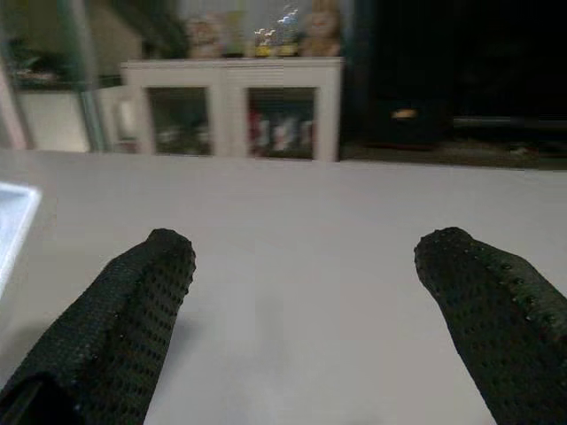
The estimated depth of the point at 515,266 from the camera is 0.076 meters.
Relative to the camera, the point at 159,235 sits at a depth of 0.095 meters.
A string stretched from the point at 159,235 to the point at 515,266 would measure 0.084 meters.
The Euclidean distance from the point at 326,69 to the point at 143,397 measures 1.049 meters.
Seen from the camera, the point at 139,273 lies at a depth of 0.074 meters.
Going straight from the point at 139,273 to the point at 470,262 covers 0.073 meters.
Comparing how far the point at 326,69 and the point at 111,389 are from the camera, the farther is the point at 326,69.
